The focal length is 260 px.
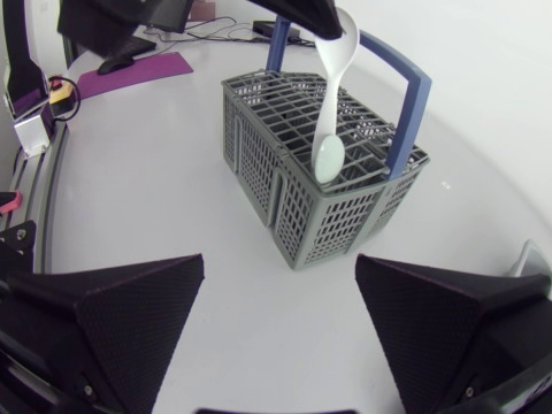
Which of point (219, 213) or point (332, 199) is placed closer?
point (332, 199)

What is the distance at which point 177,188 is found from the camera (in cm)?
33.0

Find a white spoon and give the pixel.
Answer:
(330, 127)

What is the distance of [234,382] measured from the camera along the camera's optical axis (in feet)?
0.62

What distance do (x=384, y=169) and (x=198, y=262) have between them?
16.1cm

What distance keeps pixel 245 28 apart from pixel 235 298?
1328mm

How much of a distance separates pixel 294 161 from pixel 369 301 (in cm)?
13.6

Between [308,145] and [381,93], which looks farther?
[381,93]

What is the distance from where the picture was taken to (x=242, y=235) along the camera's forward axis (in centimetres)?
29.4

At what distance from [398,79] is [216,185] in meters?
0.69

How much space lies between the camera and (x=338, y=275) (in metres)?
0.27

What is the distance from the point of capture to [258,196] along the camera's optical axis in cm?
29.9

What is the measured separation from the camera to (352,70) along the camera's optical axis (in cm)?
77.3

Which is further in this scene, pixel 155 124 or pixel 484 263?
pixel 155 124

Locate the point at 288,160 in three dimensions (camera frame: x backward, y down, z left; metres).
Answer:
(-0.210, -0.038, -0.010)

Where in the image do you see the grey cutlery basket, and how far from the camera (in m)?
(305,219), 0.216 m

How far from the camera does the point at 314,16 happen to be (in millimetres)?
101

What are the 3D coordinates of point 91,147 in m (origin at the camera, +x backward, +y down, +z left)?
(-0.366, -0.099, 0.324)

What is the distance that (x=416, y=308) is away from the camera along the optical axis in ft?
0.20
